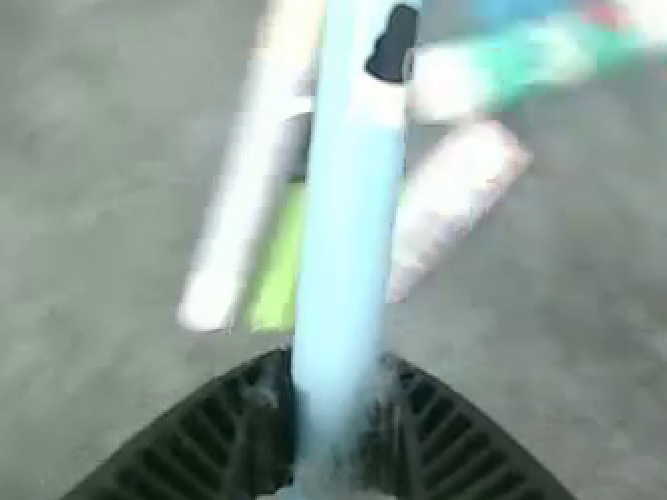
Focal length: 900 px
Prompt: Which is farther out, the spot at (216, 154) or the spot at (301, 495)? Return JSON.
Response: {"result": "spot at (216, 154)"}

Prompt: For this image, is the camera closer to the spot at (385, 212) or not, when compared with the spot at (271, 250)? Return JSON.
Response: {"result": true}

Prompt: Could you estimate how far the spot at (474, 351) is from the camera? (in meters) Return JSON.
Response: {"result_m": 0.252}

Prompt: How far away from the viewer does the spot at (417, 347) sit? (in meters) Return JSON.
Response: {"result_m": 0.250}

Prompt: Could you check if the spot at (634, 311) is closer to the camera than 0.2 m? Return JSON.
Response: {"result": false}

